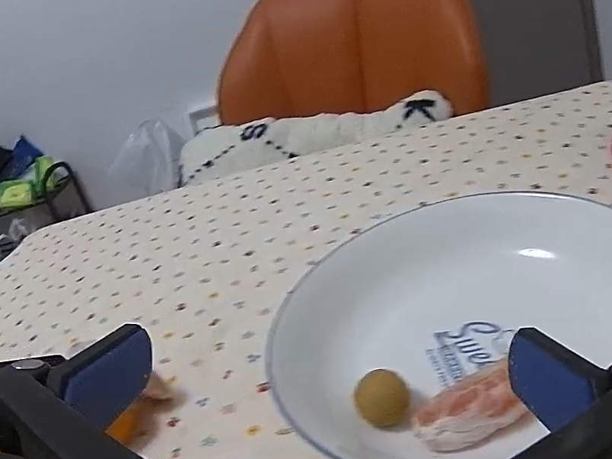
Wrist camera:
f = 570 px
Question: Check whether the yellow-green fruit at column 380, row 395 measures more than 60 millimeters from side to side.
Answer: Nope

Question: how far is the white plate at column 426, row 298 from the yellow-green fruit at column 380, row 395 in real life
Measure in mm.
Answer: Approximately 92 millimeters

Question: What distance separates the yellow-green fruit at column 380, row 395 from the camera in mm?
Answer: Approximately 244 millimeters

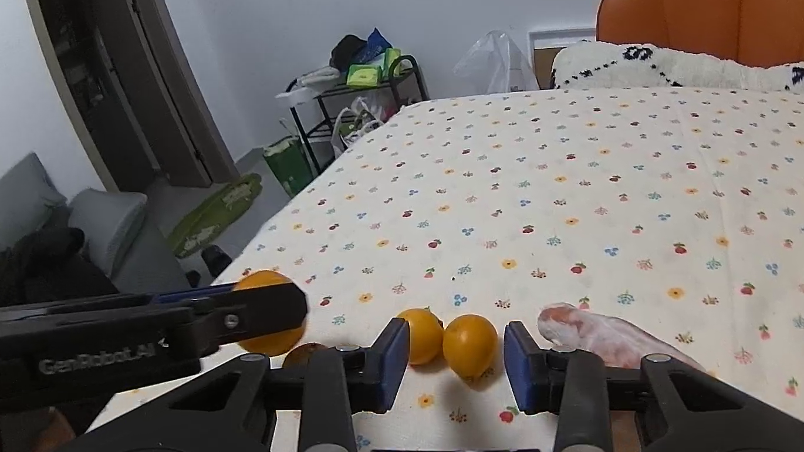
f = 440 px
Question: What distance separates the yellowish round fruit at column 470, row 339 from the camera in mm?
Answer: Approximately 176 millimeters

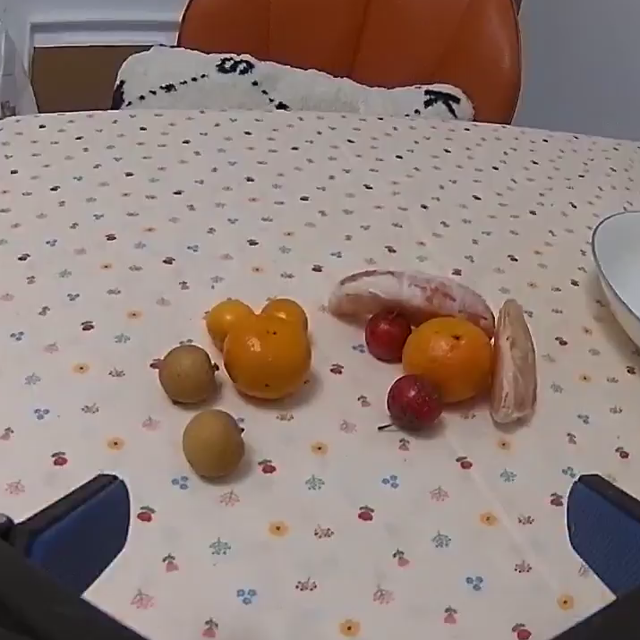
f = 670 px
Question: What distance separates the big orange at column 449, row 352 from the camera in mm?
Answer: Approximately 308 millimeters

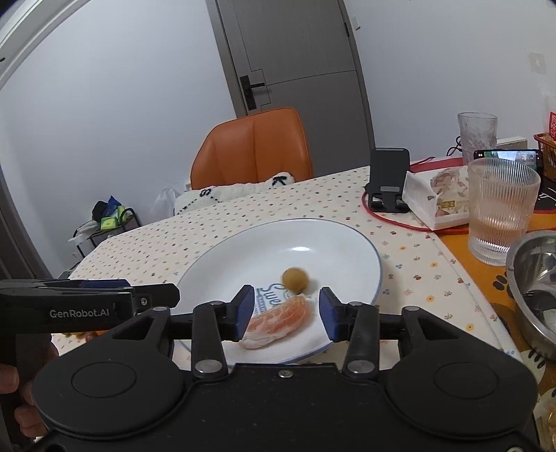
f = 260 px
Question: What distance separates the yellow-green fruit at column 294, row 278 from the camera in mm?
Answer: Approximately 250 millimeters

